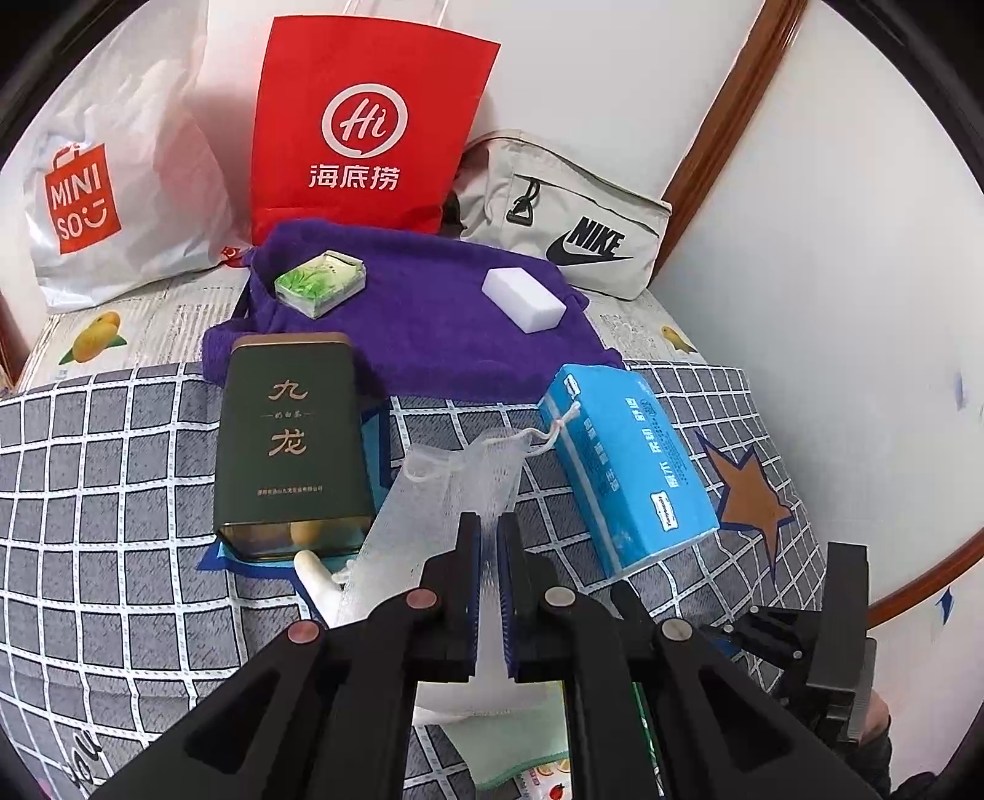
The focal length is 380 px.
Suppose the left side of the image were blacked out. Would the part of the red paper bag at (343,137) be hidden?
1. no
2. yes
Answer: 2
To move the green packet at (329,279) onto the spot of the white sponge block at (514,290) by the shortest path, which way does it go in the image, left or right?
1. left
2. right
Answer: 2
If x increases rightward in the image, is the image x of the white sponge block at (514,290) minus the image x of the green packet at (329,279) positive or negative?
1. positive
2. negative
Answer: 1
